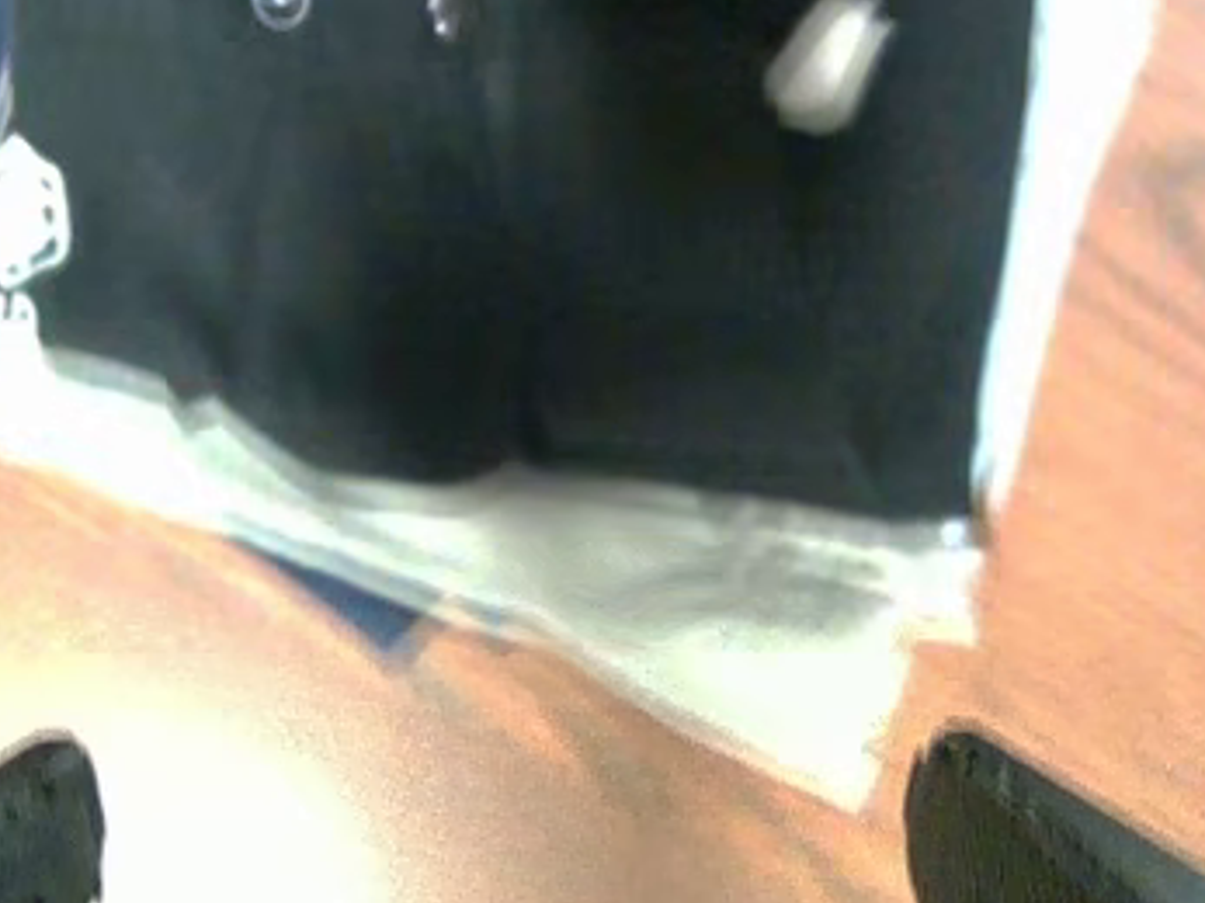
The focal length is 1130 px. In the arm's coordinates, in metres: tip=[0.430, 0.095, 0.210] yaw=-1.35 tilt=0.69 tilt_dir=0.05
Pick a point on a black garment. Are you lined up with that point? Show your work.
Black garment: at (474, 234)
Where the gripper would land if lowered straight down: (390, 691)
Offset right in the picture ≈ 0.011 m
Offset up in the picture ≈ 0.099 m
Picture right, in the arm's axes = (cos(yaw), sin(yaw)) = (cos(-1.35), sin(-1.35)) = (0.219, -0.976)
Picture up, in the arm's axes = (-sin(yaw), cos(yaw)) = (0.976, 0.219)
Move = offset right × picture right + offset up × picture up = 0.011 × (0.219, -0.976) + 0.099 × (0.976, 0.219) = (0.099, 0.011) m
Target = tip + move = (0.430, 0.095) + (0.099, 0.011) = (0.529, 0.106) m
Distance to move = √(0.099² + 0.011²) = 0.100 m
Lined up (within 0.02 m)? 0.100 ≥ 0.02, so no
